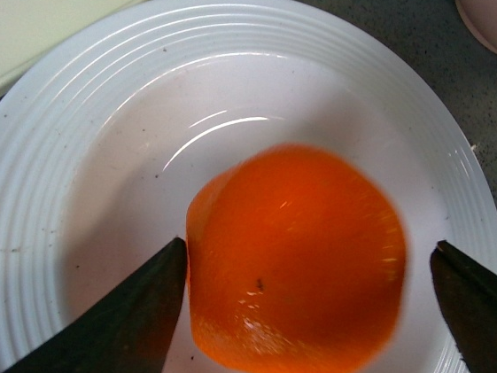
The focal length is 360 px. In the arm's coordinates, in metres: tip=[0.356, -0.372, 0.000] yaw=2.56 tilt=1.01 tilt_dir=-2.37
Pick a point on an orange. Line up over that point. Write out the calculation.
Orange: pixel (295, 239)
Where the gripper would land: (305, 250)
Offset right in the image: about -0.009 m
Offset up in the image: about -0.001 m
Image right, in the arm's axes = (cos(yaw), sin(yaw)) = (cos(2.56), sin(2.56)) = (-0.836, 0.549)
Image up, in the arm's axes = (-sin(yaw), cos(yaw)) = (-0.549, -0.836)
Move = offset right * image right + offset up * image up = -0.009 * (-0.836, 0.549) + (-0.001) * (-0.549, -0.836) = (0.008, -0.004) m
Target = tip + move = (0.356, -0.372) + (0.008, -0.004) = (0.364, -0.376) m
Length of the move = sqrt(0.008^2 + (-0.004)^2) = 0.009 m
Lined up to begin with (within 0.02 m)? 0.009 < 0.02, so yes
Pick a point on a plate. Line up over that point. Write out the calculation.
Plate: pixel (171, 90)
Where the gripper would land: (305, 250)
Offset right in the image: about -0.043 m
Offset up in the image: about 0.066 m
Image right, in the arm's axes = (cos(yaw), sin(yaw)) = (cos(2.56), sin(2.56)) = (-0.836, 0.549)
Image up, in the arm's axes = (-sin(yaw), cos(yaw)) = (-0.549, -0.836)
Move = offset right * image right + offset up * image up = -0.043 * (-0.836, 0.549) + 0.066 * (-0.549, -0.836) = (0.000, -0.079) m
Target = tip + move = (0.356, -0.372) + (0.000, -0.079) = (0.356, -0.451) m
Length of the move = sqrt(0.000^2 + (-0.079)^2) = 0.079 m
Lined up to begin with (within 0.02 m)? 0.079 >= 0.02, so no
